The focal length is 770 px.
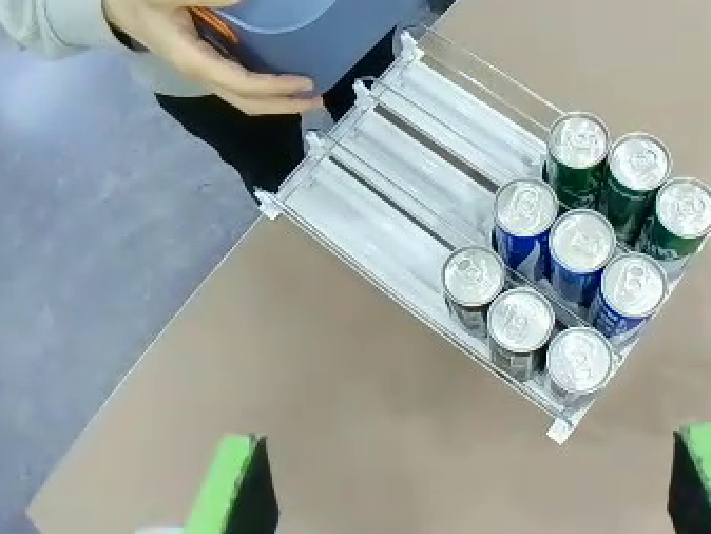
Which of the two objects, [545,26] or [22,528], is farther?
[22,528]

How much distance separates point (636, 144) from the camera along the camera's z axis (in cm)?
57.4

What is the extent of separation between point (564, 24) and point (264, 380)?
494 millimetres

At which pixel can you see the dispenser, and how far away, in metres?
(397, 163), 0.761 metres

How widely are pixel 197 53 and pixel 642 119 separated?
1.538ft

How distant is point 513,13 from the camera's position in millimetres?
796

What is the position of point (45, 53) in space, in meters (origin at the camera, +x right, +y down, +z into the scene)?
(-0.257, -0.166, 0.567)

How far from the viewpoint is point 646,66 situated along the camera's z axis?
0.746 meters

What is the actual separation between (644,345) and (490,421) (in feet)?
0.524

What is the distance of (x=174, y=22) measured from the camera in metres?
0.486

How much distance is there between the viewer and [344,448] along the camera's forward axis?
0.696 m

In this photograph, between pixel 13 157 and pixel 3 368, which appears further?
pixel 13 157

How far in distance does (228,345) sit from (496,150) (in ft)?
1.083

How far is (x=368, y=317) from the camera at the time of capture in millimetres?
728

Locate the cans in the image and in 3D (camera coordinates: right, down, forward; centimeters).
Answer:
(579, 273), at (16.9, 0.6, 55.9)

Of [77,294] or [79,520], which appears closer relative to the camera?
[79,520]

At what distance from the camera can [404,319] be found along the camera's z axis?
2.364 feet

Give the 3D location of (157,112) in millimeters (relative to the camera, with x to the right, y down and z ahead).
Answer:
(-528, -393, 1926)

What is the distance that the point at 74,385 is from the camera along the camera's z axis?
173.5cm
